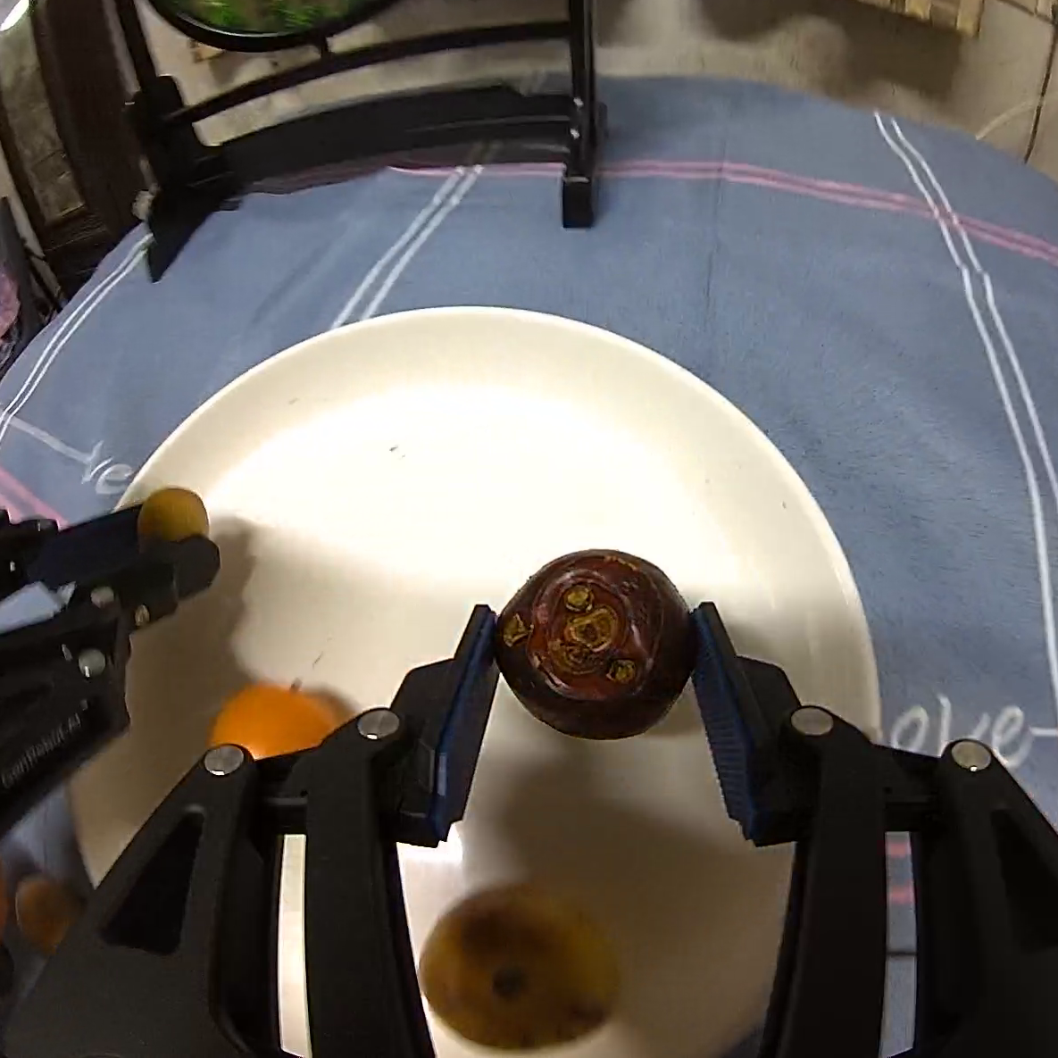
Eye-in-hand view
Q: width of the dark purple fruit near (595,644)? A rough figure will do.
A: Approx. 4 cm.
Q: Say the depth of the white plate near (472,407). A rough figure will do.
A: Approx. 18 cm.
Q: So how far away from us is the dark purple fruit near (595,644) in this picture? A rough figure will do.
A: Approx. 10 cm.
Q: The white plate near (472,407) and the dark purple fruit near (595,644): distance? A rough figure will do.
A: Approx. 11 cm.
